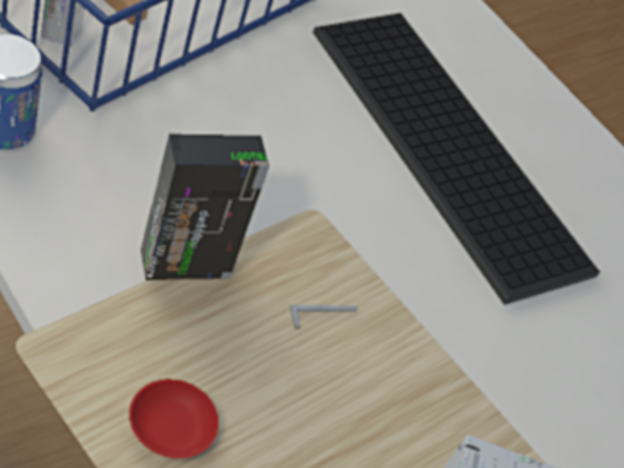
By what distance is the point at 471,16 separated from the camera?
1573 mm

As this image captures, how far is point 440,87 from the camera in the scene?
143.5 centimetres

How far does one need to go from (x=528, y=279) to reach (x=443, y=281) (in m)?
0.091

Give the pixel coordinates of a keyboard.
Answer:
(456, 158)

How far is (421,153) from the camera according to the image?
1.351 meters

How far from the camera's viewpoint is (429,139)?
1370 mm

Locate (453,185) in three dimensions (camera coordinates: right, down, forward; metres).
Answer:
(0.156, -0.054, 1.333)

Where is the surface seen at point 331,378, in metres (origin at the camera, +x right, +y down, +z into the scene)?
(0.019, 0.140, 1.134)

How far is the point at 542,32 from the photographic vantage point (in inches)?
110.96

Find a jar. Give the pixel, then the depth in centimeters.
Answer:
[5, 92], 114.3 centimeters

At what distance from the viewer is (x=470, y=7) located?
158.5cm

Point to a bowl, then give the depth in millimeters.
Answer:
(174, 418), 1052 millimeters

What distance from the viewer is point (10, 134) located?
1.187m

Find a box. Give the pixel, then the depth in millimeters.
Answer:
(202,205), 1078 millimeters

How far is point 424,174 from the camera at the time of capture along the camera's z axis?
1.335m
